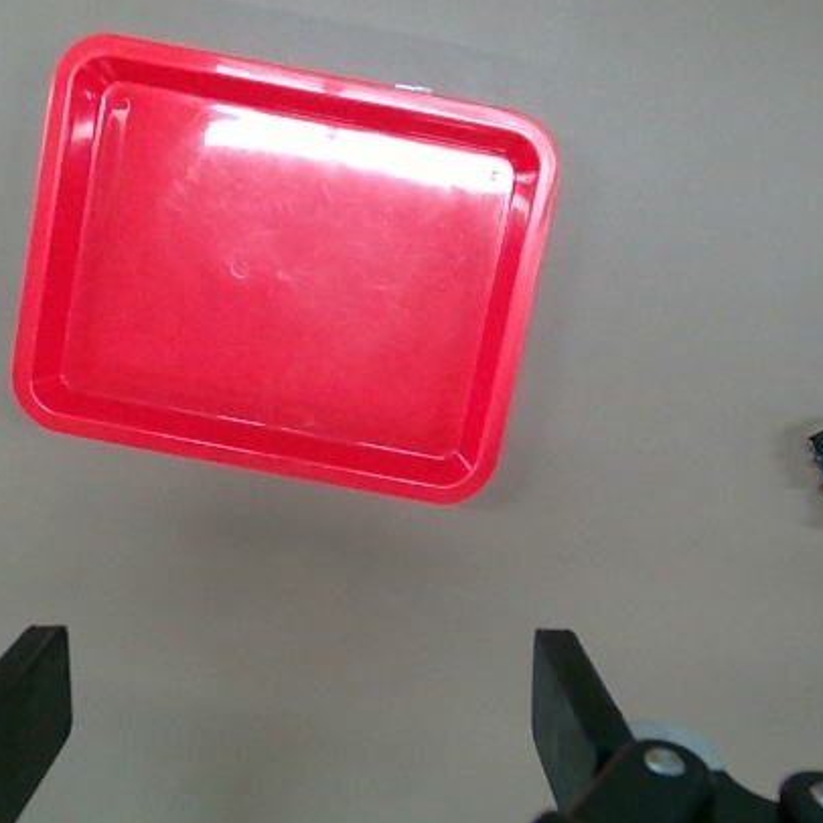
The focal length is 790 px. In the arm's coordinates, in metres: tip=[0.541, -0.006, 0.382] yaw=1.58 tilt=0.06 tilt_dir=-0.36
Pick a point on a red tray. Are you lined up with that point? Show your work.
Red tray: pixel (286, 451)
Going straight down, the gripper lands at: (351, 357)
Offset right in the image ≈ -0.045 m
Offset up in the image ≈ -0.061 m
Image right, in the arm's axes = (cos(yaw), sin(yaw)) = (cos(1.58), sin(1.58)) = (-0.009, 1.000)
Image up, in the arm's axes = (-sin(yaw), cos(yaw)) = (-1.000, -0.009)
Move = offset right * image right + offset up * image up = -0.045 * (-0.009, 1.000) + (-0.061) * (-1.000, -0.009) = (0.061, -0.044) m
Target = tip + move = (0.541, -0.006) + (0.061, -0.044) = (0.602, -0.050) m
Length of the move = sqrt(0.061^2 + (-0.044)^2) = 0.075 m
Lined up (within 0.02 m)? 0.075 >= 0.02, so no
